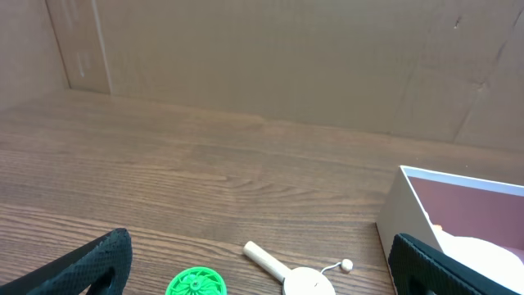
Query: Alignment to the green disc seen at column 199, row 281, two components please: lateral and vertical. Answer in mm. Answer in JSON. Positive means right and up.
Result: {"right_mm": -55, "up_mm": -135}
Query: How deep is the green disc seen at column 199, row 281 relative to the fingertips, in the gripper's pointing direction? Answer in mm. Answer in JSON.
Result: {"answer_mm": 86}
